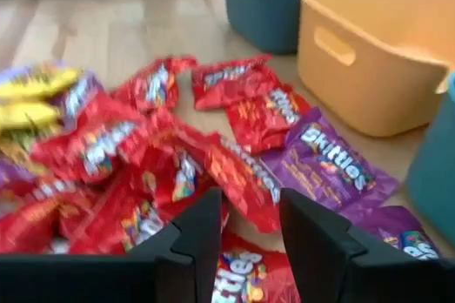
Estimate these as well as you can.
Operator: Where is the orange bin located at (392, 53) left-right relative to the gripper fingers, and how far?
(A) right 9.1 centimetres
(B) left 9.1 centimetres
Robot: A
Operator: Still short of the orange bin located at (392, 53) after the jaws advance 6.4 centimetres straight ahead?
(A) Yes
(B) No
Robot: A
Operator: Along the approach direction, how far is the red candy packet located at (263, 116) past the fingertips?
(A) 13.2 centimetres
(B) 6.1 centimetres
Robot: A
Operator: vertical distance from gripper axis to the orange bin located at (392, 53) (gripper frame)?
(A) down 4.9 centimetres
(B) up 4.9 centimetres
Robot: B
